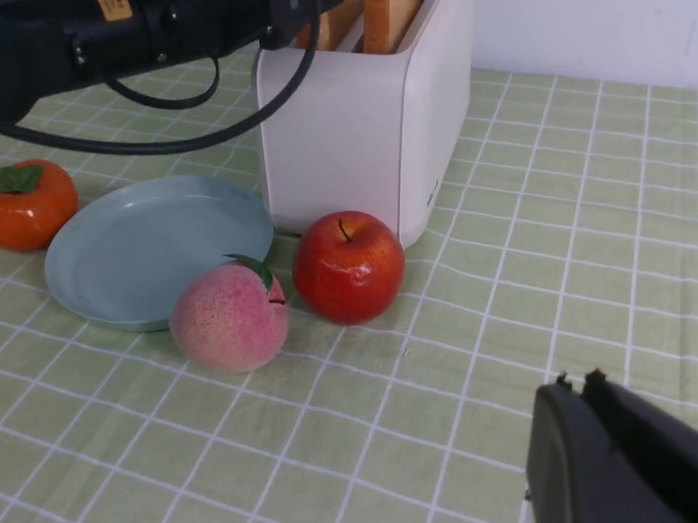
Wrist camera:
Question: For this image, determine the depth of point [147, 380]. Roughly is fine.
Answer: Estimated at 0.46 meters.

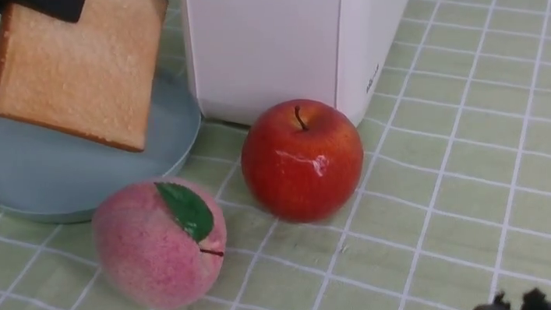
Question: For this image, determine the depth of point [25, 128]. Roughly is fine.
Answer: Estimated at 0.57 meters.

